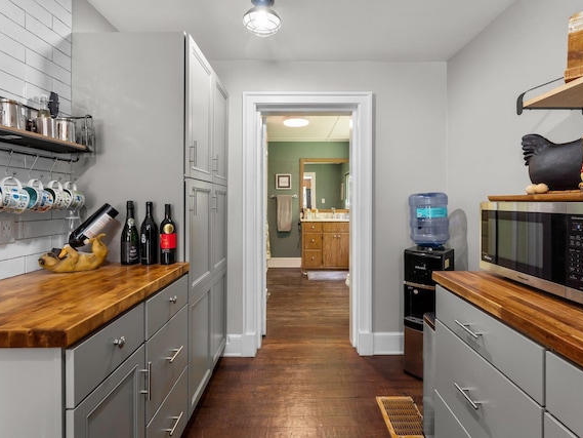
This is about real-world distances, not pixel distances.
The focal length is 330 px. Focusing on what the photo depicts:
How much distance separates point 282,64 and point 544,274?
2346 mm

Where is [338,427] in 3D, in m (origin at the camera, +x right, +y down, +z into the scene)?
(0.27, 1.17, 1.85)

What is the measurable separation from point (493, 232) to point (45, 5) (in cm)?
240

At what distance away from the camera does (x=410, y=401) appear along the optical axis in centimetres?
208

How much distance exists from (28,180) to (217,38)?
1.53 metres

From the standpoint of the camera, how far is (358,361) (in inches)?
103

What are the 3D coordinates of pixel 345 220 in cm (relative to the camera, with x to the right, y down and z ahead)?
(105, 2, 632)

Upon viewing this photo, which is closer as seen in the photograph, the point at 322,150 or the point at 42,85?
the point at 42,85

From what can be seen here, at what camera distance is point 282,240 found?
670 cm

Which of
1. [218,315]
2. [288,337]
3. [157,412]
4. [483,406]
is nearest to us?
[483,406]

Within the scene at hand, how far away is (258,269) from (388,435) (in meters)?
1.51

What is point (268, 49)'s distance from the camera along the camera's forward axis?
2515 mm

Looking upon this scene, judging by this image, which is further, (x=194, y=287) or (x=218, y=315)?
(x=218, y=315)

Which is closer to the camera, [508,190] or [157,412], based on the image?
[157,412]

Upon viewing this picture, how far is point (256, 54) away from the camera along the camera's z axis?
2590 millimetres

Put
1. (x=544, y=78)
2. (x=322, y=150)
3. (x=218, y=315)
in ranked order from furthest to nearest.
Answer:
1. (x=322, y=150)
2. (x=218, y=315)
3. (x=544, y=78)

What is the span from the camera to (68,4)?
1823mm

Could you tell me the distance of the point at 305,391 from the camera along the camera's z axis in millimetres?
2198

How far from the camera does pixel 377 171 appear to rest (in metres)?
2.73

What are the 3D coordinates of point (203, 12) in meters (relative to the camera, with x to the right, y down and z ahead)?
(-0.54, -1.28, 2.06)

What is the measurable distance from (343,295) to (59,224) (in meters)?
3.47

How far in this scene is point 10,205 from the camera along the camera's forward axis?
133 centimetres

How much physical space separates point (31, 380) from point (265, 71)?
8.15ft
